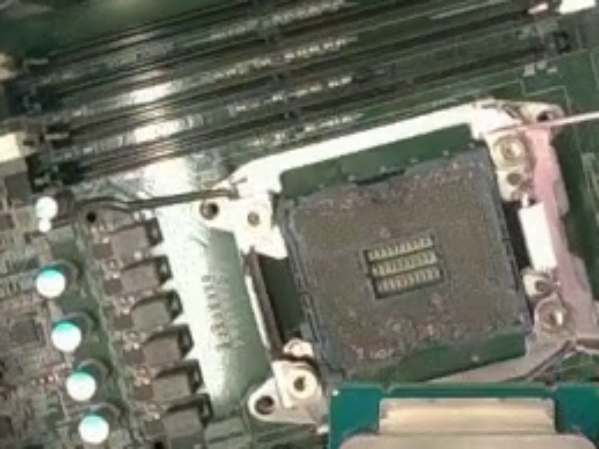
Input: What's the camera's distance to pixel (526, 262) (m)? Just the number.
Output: 0.245
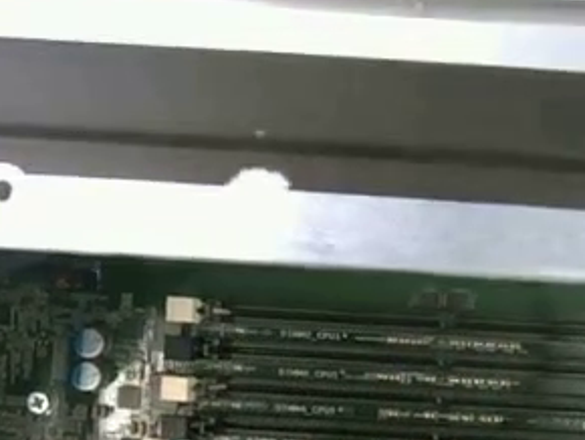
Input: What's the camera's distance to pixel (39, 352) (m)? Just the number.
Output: 0.226
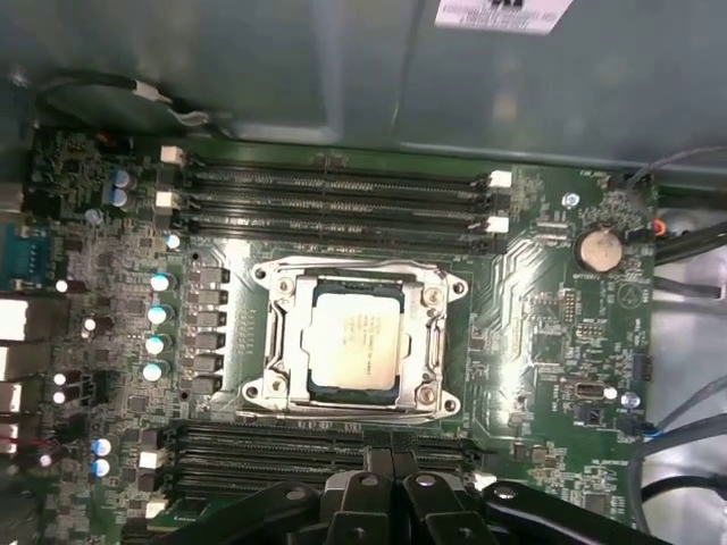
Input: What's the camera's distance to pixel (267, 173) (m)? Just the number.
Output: 0.216
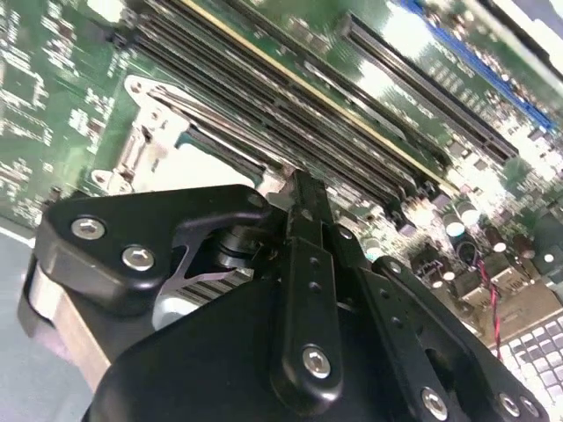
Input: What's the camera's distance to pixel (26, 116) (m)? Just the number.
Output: 0.164
